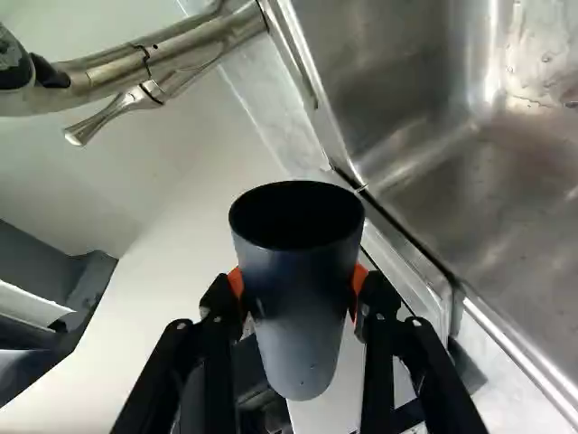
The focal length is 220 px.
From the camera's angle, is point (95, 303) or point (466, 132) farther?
point (95, 303)

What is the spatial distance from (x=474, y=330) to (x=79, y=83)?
44.5 centimetres

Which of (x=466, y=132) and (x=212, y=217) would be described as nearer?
(x=466, y=132)

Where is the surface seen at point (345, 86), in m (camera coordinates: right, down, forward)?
(0.060, -0.171, 0.265)

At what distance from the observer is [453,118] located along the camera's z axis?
0.288 meters

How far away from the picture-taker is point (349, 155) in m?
0.323

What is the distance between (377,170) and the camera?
0.316 meters

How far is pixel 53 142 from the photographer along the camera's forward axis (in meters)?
0.336

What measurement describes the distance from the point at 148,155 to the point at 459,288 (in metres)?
0.504

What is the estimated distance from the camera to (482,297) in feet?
0.660

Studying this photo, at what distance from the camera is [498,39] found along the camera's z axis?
0.222 meters

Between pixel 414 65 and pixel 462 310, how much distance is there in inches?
11.64

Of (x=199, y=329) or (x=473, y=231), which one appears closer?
(x=199, y=329)

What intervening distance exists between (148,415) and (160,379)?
0.55 inches

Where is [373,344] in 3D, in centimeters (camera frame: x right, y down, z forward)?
(3.9, 6.0, 10.8)

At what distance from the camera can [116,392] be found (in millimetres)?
854

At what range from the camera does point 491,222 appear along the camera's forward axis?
8.87 inches

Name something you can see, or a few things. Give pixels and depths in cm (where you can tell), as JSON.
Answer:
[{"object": "dark grey tapered cup", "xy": [299, 330]}, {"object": "steel basin", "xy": [424, 81], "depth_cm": 27.0}]
